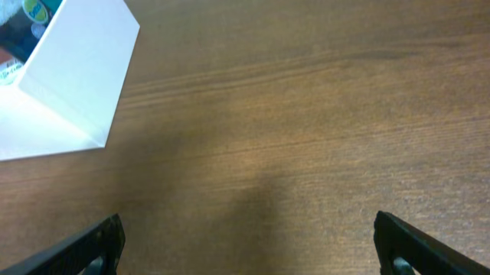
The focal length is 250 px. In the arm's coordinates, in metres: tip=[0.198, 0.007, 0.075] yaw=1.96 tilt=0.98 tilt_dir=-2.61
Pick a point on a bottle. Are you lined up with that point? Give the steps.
Bottle: at (24, 14)
Spot straight below the gripper: (269, 251)
Error right in the picture: about -0.204 m
Error up in the picture: about 0.190 m
Picture right, in the arm's axes = (cos(yaw), sin(yaw)) = (cos(1.96), sin(1.96)) = (-0.379, 0.925)
Picture up, in the arm's axes = (-sin(yaw), cos(yaw)) = (-0.925, -0.379)
Move = error right * picture right + error up * picture up = -0.204 * (-0.379, 0.925) + 0.190 * (-0.925, -0.379) = (-0.098, -0.261) m
Target = tip + move = (0.198, 0.007) + (-0.098, -0.261) = (0.100, -0.254) m
Length of the move = sqrt((-0.098)^2 + (-0.261)^2) = 0.279 m
Lined up (within 0.02 m)? 0.279 >= 0.02, so no
